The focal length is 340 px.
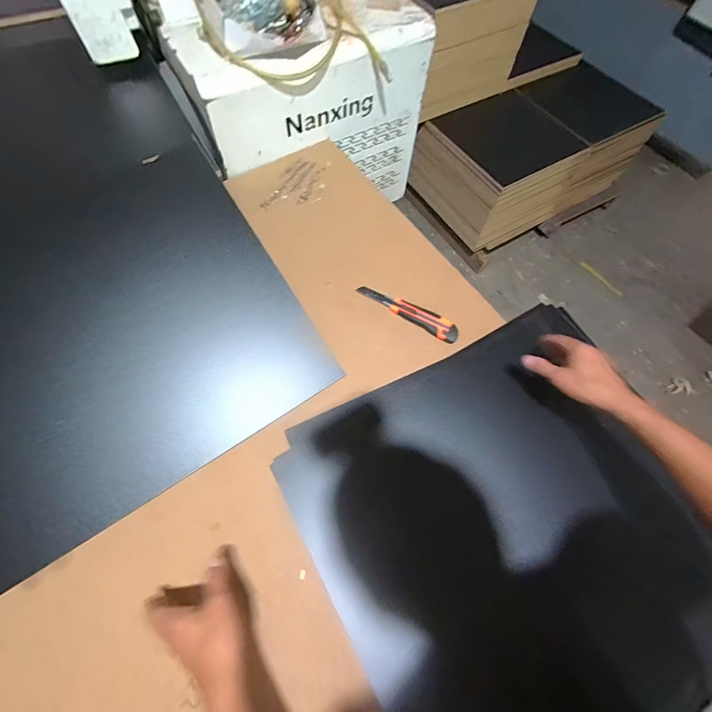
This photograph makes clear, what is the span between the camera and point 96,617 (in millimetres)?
483

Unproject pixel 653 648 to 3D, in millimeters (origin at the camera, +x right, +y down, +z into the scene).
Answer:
(381, 375, 440)

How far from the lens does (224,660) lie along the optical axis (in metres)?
0.358

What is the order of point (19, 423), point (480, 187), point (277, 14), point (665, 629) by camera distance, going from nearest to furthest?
point (665, 629)
point (19, 423)
point (277, 14)
point (480, 187)

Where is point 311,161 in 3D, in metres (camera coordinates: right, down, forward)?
(-0.113, -0.492, 0.865)

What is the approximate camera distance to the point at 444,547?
514 mm

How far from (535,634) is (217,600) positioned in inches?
16.39

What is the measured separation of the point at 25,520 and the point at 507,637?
0.696m

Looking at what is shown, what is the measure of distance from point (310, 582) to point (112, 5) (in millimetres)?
1126

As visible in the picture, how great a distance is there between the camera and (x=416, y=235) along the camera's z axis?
0.779 meters

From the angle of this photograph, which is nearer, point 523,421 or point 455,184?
point 523,421

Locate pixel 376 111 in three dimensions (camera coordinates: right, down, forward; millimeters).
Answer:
(55, -668, 936)

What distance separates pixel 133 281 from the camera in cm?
60.5

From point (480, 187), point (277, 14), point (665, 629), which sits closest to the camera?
point (665, 629)

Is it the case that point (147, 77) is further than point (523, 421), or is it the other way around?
point (147, 77)

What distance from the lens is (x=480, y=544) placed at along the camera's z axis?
50.8 cm

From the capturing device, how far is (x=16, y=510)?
493 millimetres

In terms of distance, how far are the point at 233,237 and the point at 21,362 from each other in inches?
15.25

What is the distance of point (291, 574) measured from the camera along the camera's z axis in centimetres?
50.6

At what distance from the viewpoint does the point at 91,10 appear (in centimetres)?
67.1

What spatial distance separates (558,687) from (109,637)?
60.0 centimetres

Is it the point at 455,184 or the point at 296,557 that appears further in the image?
the point at 455,184

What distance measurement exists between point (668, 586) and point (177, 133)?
1299 millimetres
